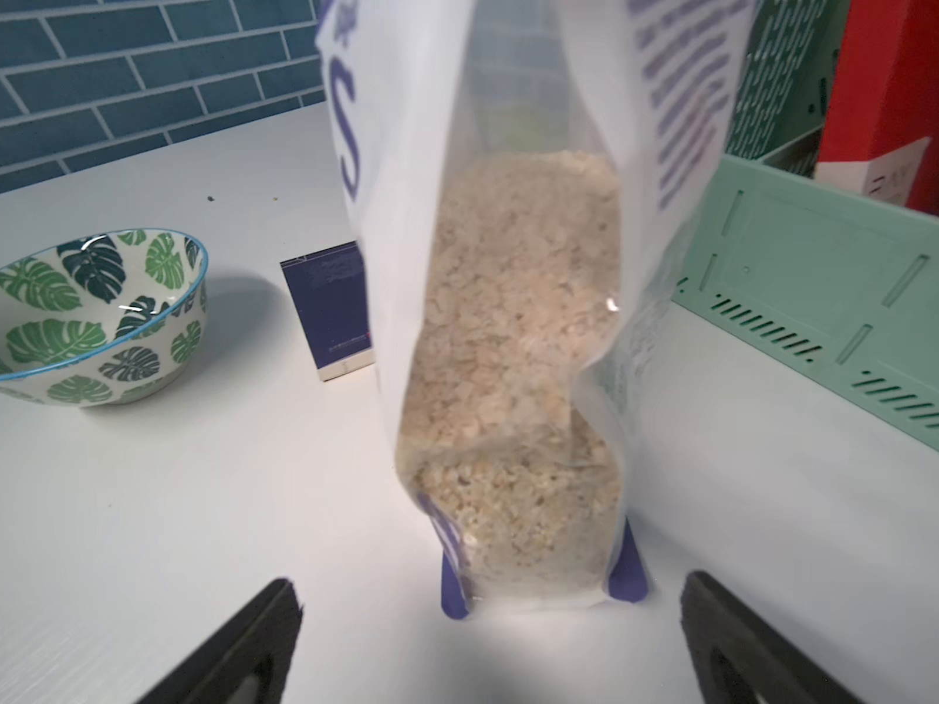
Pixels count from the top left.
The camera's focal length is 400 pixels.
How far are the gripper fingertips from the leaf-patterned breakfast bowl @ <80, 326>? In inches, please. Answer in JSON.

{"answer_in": 11.6}

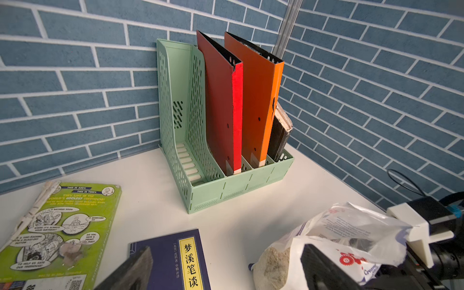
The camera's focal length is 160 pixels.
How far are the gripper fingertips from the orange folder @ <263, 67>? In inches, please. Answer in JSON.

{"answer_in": 11.1}

